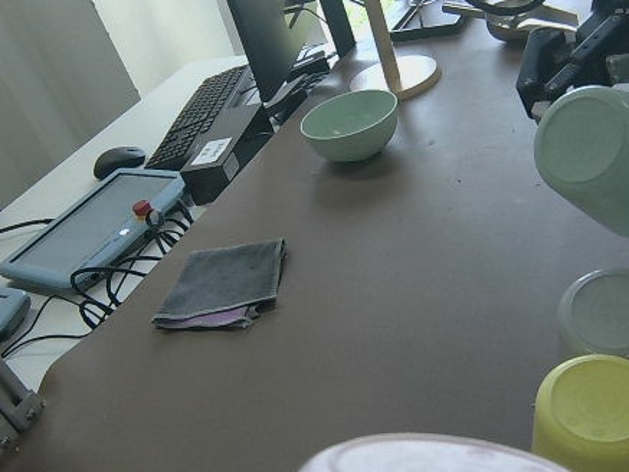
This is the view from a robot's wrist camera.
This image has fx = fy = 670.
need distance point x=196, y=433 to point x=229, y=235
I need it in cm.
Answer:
31.2 cm
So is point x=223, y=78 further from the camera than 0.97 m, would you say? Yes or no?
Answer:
yes
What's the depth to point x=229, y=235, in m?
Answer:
0.844 m
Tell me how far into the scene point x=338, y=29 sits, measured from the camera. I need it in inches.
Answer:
50.5 in
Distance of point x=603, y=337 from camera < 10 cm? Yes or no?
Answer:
no
